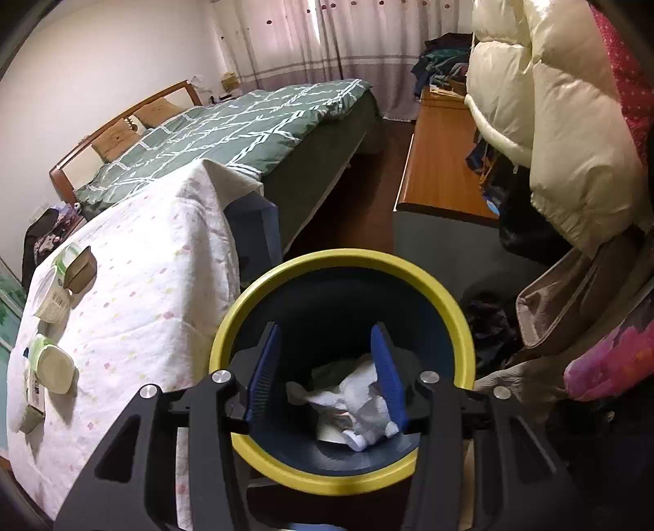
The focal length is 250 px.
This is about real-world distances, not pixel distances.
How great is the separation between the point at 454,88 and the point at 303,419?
186.0 centimetres

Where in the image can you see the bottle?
(51,367)

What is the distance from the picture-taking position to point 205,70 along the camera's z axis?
2313mm

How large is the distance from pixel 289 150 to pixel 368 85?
1416 millimetres

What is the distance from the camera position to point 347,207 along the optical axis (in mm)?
1587

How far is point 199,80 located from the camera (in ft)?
7.39

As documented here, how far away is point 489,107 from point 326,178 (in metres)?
1.05

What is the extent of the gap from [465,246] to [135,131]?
9.632ft

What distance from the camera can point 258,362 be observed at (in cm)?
9.3

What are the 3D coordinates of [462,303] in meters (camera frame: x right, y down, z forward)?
(0.404, 0.104, 0.654)

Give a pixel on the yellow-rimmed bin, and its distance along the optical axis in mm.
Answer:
(343, 261), 274 mm

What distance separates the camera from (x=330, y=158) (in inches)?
46.92

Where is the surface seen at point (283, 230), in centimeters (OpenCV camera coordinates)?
(-15.8, -14.1, 94.4)

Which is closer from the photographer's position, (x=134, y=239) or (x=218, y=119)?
(x=134, y=239)

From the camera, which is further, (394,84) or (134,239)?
(394,84)

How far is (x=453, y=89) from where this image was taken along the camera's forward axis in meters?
1.21

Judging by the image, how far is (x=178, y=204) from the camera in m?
0.29

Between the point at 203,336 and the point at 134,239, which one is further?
the point at 134,239

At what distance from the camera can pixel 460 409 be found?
0.06 meters
